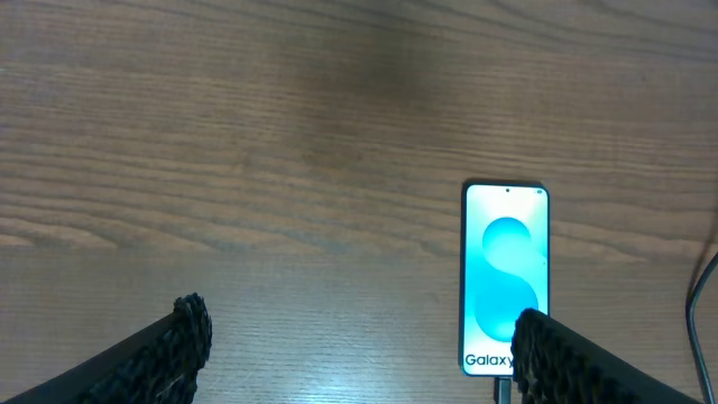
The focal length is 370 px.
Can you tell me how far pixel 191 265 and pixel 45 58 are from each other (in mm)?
201

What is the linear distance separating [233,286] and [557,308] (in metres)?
0.271

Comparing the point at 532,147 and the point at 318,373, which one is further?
the point at 532,147

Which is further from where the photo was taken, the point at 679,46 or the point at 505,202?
the point at 679,46

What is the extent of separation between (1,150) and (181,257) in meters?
0.158

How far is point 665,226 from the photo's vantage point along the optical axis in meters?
0.329

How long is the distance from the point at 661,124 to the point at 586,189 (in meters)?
0.102

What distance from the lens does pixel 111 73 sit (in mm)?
291

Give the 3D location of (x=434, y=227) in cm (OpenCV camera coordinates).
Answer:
(6.1, 2.1, 30.7)

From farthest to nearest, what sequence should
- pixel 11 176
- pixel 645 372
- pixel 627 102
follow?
1. pixel 627 102
2. pixel 645 372
3. pixel 11 176

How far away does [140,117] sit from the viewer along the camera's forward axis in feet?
0.951

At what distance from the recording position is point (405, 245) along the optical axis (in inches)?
11.92

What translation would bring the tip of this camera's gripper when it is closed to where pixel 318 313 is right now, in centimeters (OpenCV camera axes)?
(-3.4, 5.5, 19.6)

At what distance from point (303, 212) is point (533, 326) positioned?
228mm

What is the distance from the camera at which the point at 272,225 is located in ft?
0.962

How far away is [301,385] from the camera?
0.285 meters

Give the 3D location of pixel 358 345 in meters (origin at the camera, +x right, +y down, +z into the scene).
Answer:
(-0.002, 0.114, 0.292)

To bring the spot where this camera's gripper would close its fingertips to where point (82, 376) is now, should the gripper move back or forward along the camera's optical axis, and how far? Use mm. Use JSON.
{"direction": "back", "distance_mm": 35}

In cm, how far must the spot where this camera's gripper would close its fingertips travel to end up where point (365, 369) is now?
22.0

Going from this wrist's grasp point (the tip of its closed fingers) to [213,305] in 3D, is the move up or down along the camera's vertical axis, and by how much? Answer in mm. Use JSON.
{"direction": "down", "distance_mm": 47}

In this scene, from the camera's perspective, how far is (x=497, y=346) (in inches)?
11.63

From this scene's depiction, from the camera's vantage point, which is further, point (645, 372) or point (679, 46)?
point (679, 46)

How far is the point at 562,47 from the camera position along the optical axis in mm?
334

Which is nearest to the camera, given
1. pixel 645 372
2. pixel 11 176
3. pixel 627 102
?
pixel 11 176

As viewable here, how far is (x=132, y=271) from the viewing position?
0.916ft

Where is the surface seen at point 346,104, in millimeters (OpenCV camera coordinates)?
(-13, -82, 308)

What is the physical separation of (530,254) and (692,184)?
18.0cm
